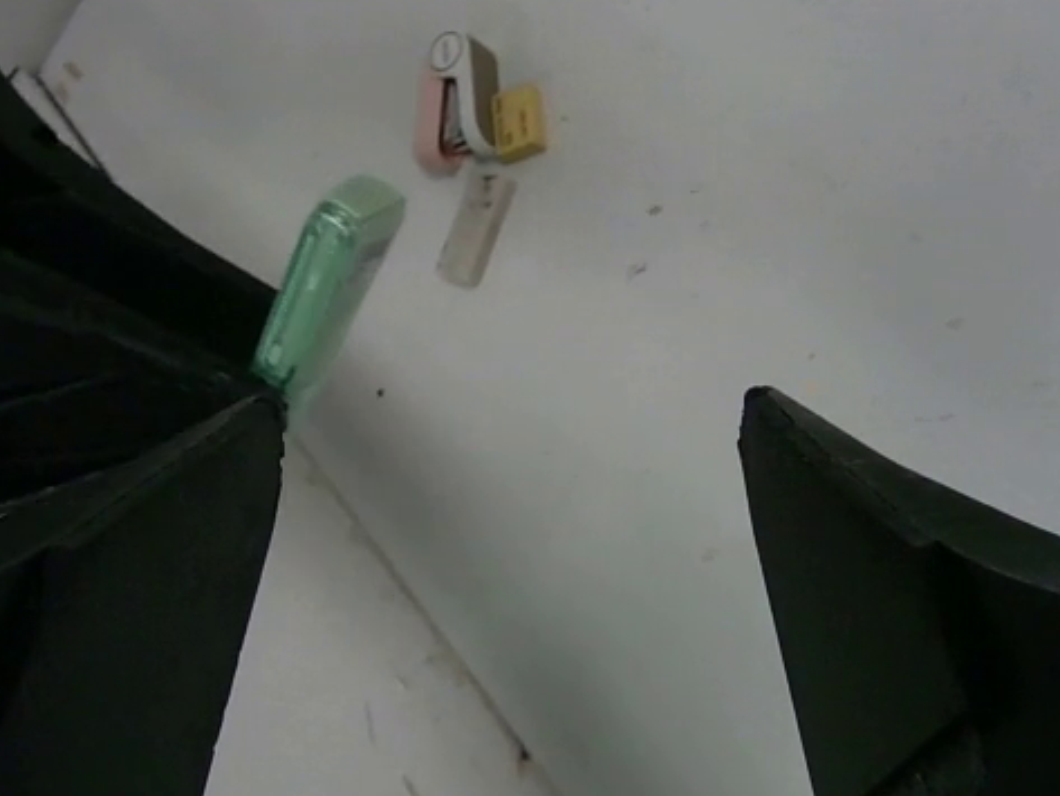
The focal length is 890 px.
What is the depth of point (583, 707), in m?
0.35
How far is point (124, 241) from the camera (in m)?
0.20
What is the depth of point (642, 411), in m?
0.36
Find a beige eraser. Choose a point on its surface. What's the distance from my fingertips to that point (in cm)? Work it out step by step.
Where the fingertips would meet: pixel (510, 410), depth ≈ 14.9 cm
Beige eraser: pixel (471, 232), depth ≈ 41.9 cm
Forward = object depth − fingertip depth = 41.9 − 14.9 = 27.0 cm
Right of the fingertips ≈ -2.8 cm
Down from the fingertips ≈ -4.9 cm
Straight-line distance = √(forward² + right² + down²) = √(27.0² + (-2.8)² + (-4.9)²) = 27.6 cm
